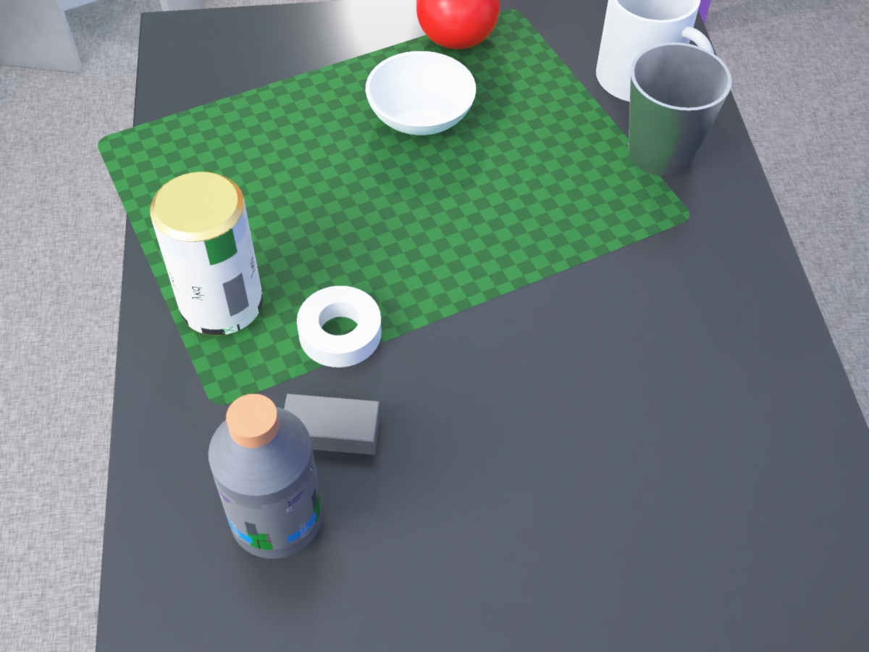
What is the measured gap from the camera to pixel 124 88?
216.2 centimetres

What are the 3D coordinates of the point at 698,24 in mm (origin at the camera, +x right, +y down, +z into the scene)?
(265, -302, 1060)

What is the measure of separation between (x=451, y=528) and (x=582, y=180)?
1.158 ft

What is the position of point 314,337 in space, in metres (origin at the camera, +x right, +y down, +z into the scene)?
(-0.092, 0.009, 0.808)

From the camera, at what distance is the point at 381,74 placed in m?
0.97

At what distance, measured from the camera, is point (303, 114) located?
0.98 m

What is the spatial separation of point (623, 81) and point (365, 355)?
0.38m

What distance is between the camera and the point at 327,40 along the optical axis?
103.9 cm

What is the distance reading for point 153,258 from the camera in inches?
34.43

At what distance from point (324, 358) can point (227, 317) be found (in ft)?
0.27

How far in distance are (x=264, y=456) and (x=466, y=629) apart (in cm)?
18.2

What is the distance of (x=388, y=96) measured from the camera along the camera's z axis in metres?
0.98

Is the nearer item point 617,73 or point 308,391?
point 308,391

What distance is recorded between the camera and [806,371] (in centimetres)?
81.9

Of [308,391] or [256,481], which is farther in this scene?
[308,391]

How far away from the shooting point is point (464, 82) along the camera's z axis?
0.97m

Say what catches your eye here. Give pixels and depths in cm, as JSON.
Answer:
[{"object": "bottle", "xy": [266, 477], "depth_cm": 64.3}, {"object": "box", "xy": [337, 422], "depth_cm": 76.2}]

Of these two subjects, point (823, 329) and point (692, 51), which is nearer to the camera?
point (823, 329)
